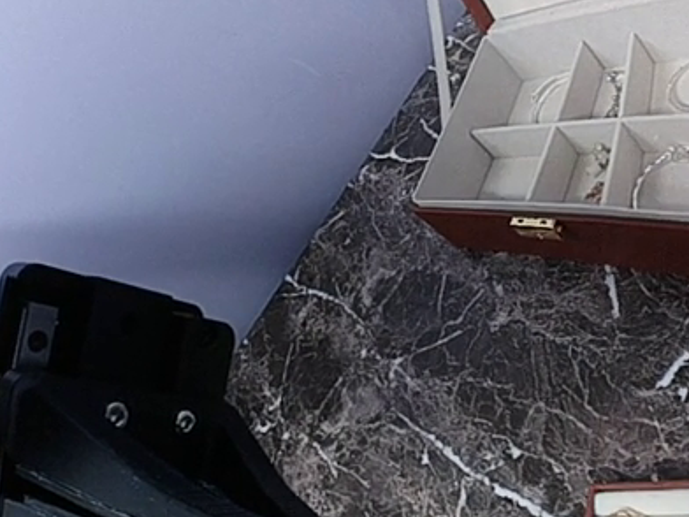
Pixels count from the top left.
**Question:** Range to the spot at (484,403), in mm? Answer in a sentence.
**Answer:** The camera is separated from the spot at (484,403) by 380 millimeters.

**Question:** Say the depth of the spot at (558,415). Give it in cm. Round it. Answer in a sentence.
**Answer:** In camera coordinates, the spot at (558,415) has a depth of 34 centimeters.

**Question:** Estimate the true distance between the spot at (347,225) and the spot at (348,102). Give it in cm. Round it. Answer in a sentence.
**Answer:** Between the spot at (347,225) and the spot at (348,102), the distance is 16 centimeters.

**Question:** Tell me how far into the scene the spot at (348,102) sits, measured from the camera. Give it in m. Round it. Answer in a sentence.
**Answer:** Looking through the camera, the spot at (348,102) is about 0.68 meters away.

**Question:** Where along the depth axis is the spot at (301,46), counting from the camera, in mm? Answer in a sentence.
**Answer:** The estimated depth of the spot at (301,46) from the camera is 633 millimeters.

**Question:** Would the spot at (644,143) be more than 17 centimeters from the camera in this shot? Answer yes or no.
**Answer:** Yes.

